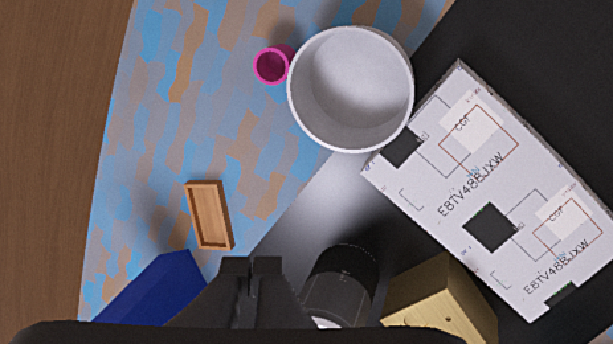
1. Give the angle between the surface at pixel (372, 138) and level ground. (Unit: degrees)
about 85 degrees
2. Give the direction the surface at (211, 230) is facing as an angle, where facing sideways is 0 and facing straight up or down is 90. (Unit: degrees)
about 90 degrees
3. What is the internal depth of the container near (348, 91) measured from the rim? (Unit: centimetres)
about 4.4 cm
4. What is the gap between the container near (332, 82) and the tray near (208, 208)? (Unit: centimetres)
about 12.9 cm
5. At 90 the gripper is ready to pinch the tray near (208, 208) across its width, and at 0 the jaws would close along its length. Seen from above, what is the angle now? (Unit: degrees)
about 81 degrees
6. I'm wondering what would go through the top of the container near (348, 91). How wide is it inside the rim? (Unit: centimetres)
about 9.4 cm
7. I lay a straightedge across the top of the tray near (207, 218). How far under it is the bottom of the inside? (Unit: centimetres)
about 0.8 cm
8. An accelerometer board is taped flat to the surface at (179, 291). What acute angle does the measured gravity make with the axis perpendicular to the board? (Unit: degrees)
about 90 degrees
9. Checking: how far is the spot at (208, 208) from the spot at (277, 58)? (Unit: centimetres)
about 18.0 cm
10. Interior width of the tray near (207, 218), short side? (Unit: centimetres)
about 3.1 cm
